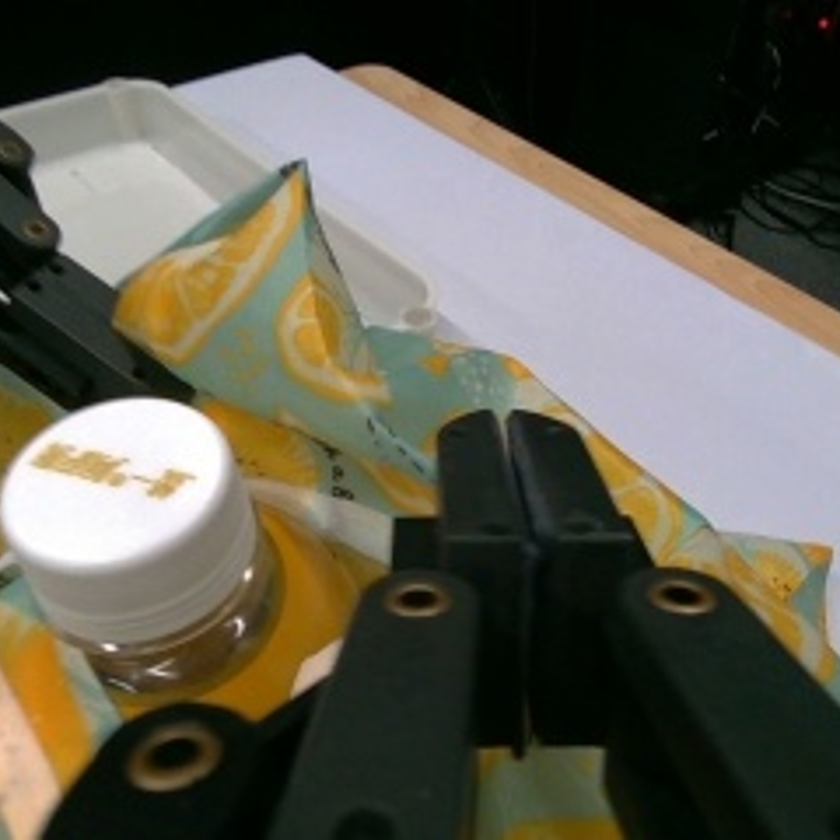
Operator: For a two-finger grasp, how wide is the white cap?
Robot: 28 millimetres
